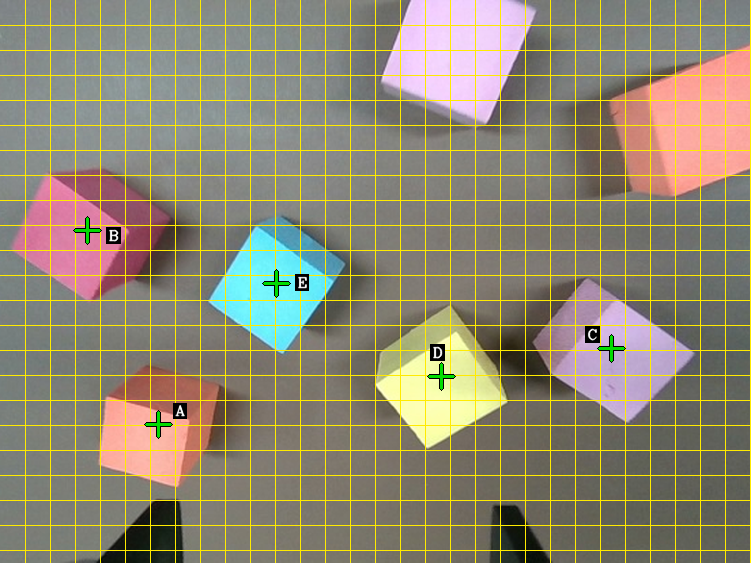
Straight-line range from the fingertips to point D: 187 millimetres.
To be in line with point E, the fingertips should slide 49 millimetres left.
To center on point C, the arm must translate right.
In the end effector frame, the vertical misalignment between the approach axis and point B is 111 millimetres up.
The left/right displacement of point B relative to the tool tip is 167 millimetres left.
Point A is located 250 millimetres from the end effector's fingertips.
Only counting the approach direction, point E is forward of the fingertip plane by 174 millimetres.
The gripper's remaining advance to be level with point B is 175 millimetres.
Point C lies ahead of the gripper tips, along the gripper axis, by 166 millimetres.
